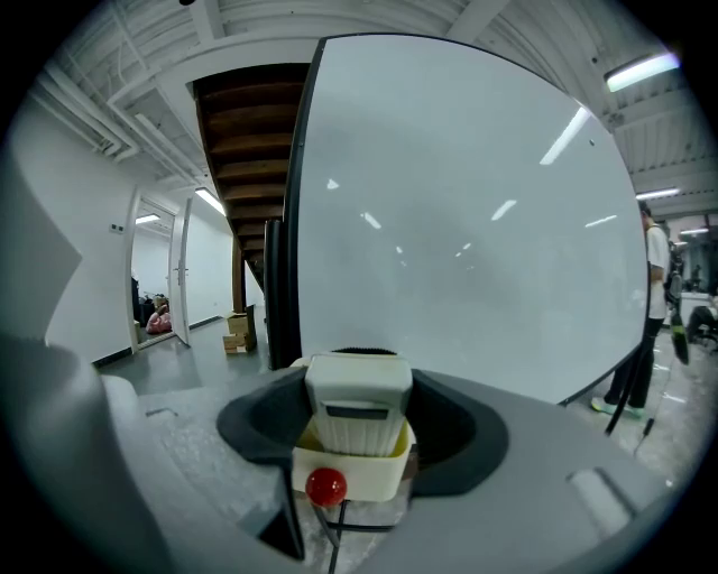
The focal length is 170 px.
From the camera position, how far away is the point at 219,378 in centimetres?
106.9

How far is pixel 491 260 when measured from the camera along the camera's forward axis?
174 mm

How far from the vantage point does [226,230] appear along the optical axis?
10.907 feet

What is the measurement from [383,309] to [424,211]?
0.402 ft

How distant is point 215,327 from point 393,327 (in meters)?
3.59

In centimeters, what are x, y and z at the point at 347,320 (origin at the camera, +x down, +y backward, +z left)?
(3.9, -18.5, 1.5)

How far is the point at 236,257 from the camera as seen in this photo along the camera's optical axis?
207.7cm

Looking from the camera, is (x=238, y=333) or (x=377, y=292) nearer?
(x=377, y=292)

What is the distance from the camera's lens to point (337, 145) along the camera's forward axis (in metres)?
0.18

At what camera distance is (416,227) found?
179mm

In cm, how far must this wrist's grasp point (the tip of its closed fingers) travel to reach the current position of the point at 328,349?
8.9

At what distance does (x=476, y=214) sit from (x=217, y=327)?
367.2 centimetres

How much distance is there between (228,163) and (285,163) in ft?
2.11

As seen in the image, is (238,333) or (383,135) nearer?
(383,135)

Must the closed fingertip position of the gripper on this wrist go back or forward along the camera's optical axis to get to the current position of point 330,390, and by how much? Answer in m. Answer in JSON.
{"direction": "back", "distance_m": 0.034}

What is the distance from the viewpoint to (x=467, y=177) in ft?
0.57

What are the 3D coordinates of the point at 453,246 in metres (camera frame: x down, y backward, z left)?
(-0.045, -0.177, -0.106)

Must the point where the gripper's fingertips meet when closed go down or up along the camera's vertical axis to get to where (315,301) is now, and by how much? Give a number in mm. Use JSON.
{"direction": "up", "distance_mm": 35}

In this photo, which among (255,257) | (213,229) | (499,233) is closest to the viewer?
(499,233)

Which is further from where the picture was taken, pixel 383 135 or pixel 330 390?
pixel 383 135

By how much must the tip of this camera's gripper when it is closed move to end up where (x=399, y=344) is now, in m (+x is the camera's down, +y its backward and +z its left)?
(0.015, -0.076, -0.051)

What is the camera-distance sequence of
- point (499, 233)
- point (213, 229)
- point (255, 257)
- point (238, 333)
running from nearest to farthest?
point (499, 233)
point (238, 333)
point (255, 257)
point (213, 229)

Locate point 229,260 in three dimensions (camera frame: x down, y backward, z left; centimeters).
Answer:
(-61.3, -359.2, 329.7)

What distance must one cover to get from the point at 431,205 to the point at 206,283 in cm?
418.6

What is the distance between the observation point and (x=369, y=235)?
7.19 inches

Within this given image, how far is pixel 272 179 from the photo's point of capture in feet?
5.12

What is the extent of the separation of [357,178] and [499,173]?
19.9 centimetres
